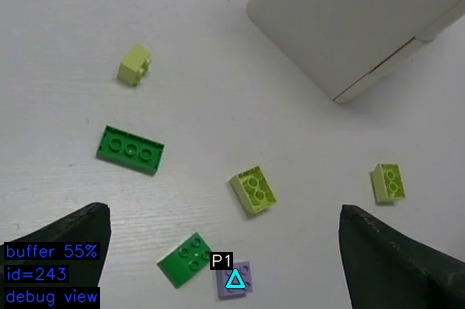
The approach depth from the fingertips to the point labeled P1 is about 3.8 in.
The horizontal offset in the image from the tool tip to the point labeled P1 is 0.1 in right.
